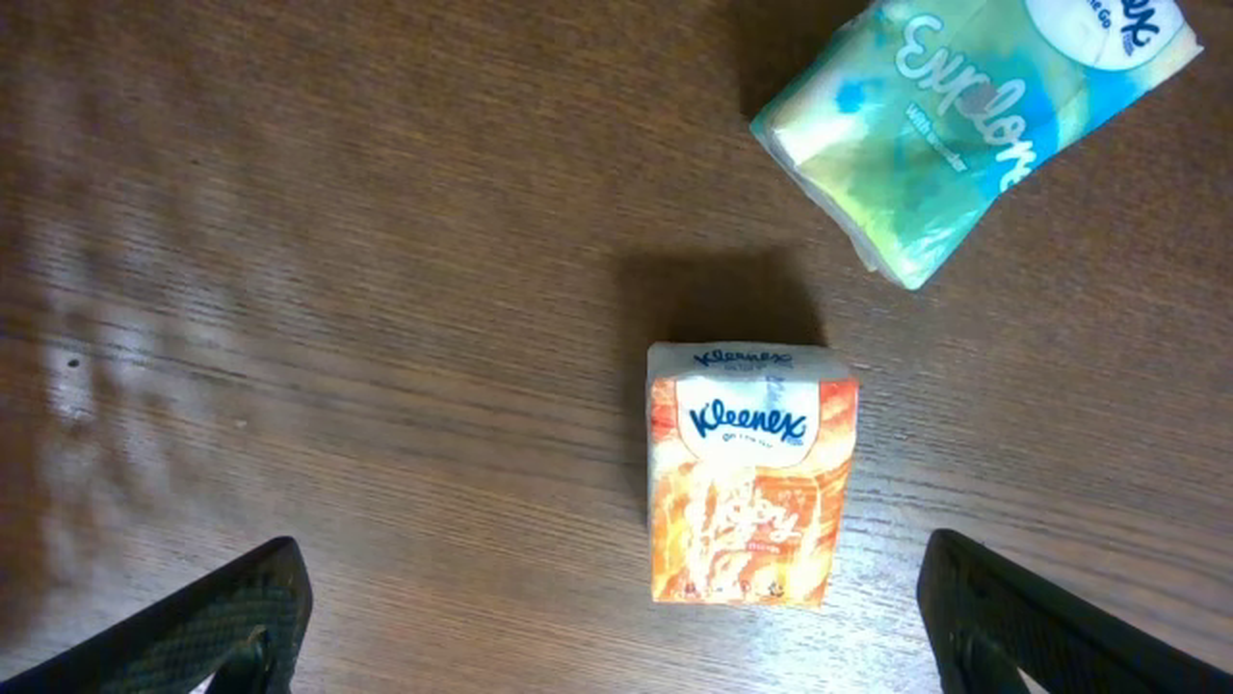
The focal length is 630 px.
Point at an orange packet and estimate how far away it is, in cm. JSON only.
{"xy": [752, 401], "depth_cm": 15.5}
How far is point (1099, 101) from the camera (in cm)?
12.6
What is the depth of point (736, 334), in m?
0.180
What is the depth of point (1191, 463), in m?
0.192
